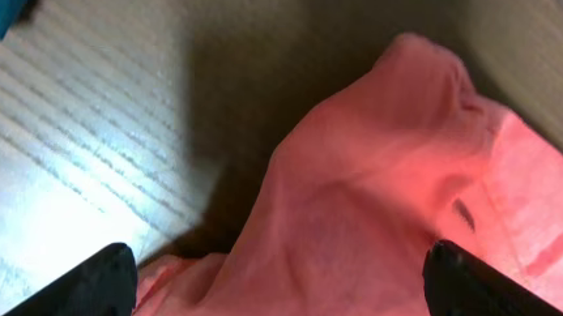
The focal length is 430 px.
In this image, the cloth @ (410, 166) sits on the gripper's right.
The gripper's remaining advance to be level with the cloth @ (410, 166) is 5.7 centimeters.
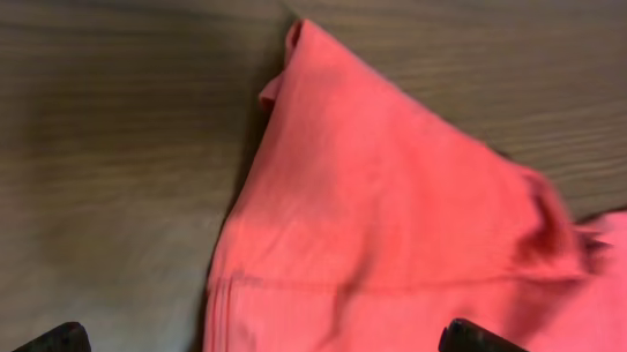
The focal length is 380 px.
In this image, the fabric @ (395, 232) sits on the gripper's right.
The gripper's remaining advance to be level with the fabric is 11.6 centimeters.
